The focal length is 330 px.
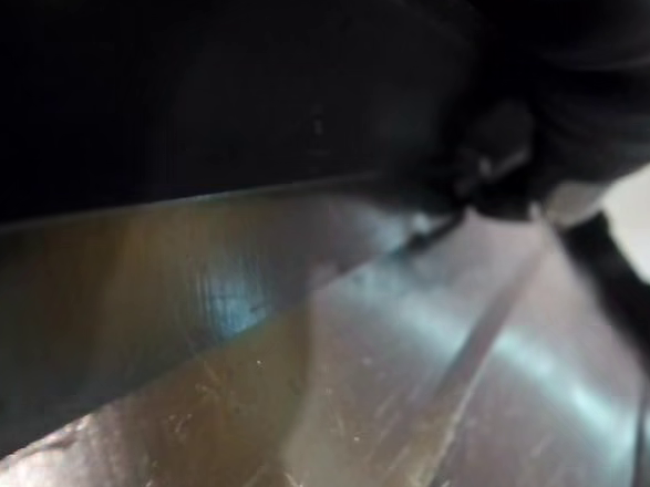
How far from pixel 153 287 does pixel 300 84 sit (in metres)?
0.064

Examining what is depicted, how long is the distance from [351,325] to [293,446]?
0.128 feet

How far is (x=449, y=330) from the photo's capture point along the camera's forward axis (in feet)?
0.435

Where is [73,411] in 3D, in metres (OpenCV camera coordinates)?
(-0.050, 0.033, 0.068)

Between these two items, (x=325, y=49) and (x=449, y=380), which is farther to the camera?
(x=449, y=380)

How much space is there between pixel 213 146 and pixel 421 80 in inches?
2.24

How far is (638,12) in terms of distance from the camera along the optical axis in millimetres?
61

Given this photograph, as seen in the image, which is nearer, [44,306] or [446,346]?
[44,306]

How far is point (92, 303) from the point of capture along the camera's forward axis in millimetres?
76

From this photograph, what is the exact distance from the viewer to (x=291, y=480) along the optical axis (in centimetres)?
8.3

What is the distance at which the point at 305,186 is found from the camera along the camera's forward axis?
0.116m

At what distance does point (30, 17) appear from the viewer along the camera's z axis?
57 mm

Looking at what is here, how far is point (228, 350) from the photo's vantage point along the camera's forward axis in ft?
0.289

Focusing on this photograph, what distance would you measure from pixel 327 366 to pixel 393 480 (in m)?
0.038

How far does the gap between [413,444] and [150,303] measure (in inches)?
3.52

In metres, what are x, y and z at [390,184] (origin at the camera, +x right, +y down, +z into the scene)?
(0.026, -0.023, 0.130)

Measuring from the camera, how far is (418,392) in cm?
11.5

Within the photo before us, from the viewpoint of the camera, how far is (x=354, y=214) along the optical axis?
0.408ft

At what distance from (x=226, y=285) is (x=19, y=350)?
0.140 feet

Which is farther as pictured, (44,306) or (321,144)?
(321,144)

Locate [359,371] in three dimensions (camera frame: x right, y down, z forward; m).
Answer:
(0.011, 0.041, 0.107)
